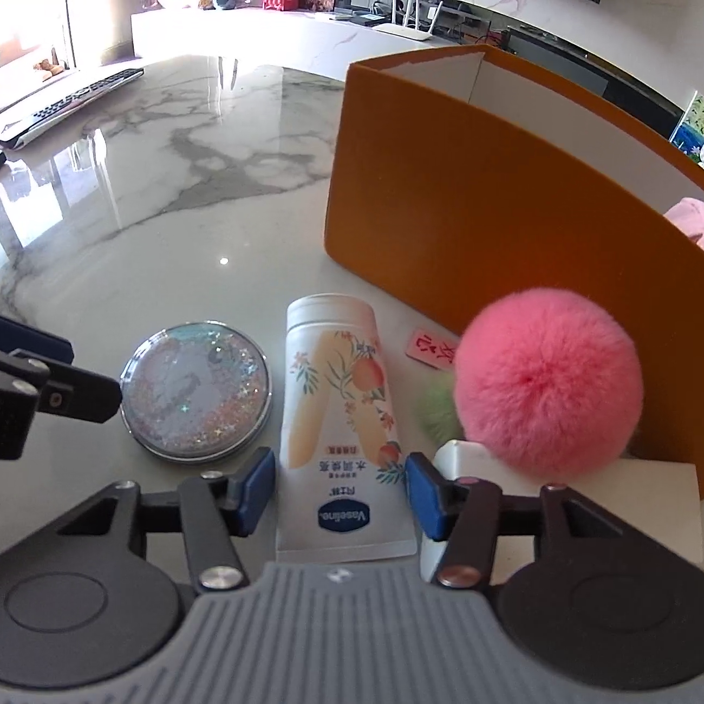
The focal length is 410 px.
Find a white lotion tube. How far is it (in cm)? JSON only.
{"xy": [337, 390], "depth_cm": 14.7}
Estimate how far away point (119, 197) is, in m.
0.26
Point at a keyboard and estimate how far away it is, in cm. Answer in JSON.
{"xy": [72, 103], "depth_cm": 33.4}
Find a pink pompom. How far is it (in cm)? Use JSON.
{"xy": [548, 379], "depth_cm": 12.5}
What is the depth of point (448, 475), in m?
0.15
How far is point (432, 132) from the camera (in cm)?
14.3
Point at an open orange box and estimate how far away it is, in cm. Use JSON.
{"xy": [483, 217], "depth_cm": 15.7}
